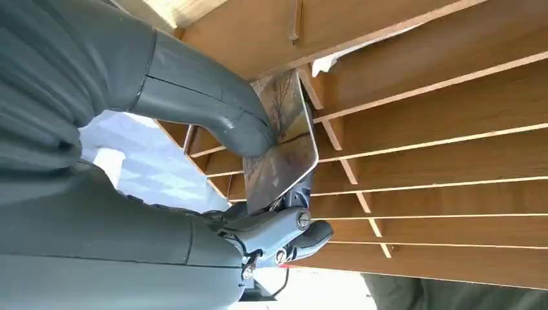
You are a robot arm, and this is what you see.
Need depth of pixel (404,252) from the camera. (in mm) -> about 226 millimetres
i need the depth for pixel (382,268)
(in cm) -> about 22.9 centimetres
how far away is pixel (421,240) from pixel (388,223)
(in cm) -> about 2.7 centimetres
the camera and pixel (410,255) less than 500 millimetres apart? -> yes
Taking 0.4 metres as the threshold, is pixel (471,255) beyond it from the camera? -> no
